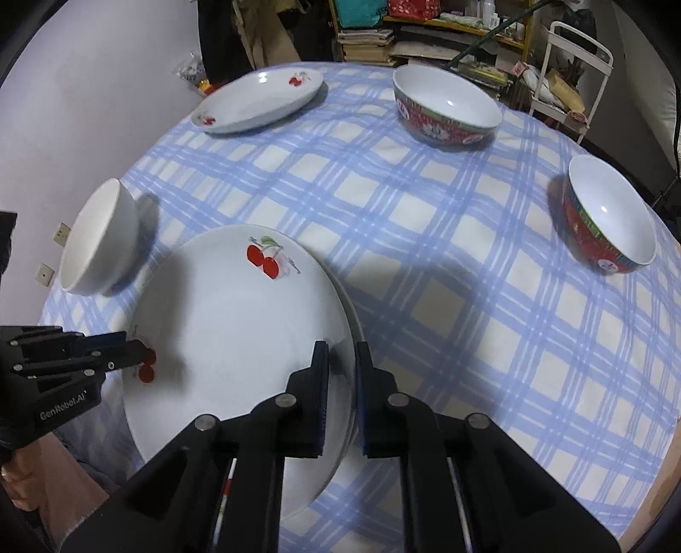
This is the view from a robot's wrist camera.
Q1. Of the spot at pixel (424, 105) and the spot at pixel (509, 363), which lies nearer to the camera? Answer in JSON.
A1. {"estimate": "spot at pixel (509, 363)"}

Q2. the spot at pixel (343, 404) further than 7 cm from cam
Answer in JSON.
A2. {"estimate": true}

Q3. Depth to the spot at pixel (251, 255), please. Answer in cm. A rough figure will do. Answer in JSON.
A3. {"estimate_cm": 16}

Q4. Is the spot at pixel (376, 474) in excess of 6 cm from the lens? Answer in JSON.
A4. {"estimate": true}

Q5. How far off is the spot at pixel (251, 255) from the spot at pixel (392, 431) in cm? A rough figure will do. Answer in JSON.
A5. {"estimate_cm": 13}

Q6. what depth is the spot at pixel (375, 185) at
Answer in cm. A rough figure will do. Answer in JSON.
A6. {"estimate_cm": 20}

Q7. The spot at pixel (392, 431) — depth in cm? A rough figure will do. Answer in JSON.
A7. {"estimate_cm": 7}

